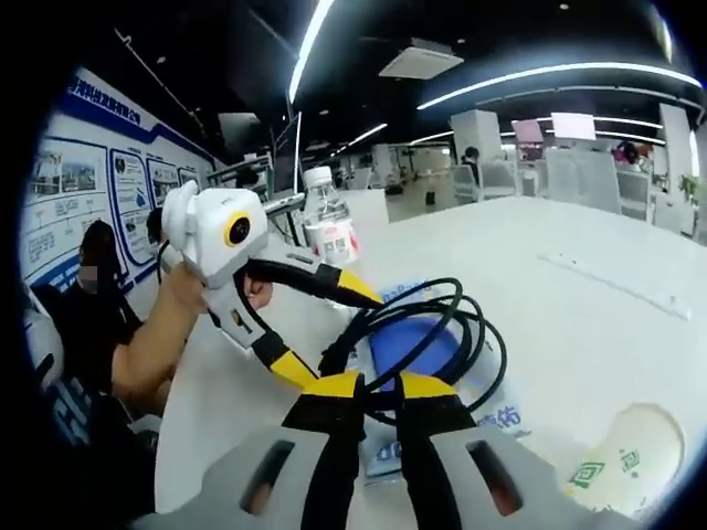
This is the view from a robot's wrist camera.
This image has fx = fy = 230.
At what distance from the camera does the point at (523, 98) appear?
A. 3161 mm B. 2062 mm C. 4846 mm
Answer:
A
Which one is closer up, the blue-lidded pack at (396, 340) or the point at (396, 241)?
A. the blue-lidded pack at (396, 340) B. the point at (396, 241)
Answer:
A
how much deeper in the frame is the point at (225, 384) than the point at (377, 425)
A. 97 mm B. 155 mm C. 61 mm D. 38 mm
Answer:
C
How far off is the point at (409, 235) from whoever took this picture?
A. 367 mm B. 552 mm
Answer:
B
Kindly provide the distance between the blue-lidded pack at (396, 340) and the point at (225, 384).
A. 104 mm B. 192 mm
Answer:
B
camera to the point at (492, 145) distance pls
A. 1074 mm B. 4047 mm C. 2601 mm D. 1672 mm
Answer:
B
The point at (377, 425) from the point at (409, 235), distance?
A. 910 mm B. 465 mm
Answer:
B
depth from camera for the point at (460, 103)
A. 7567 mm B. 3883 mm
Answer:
B
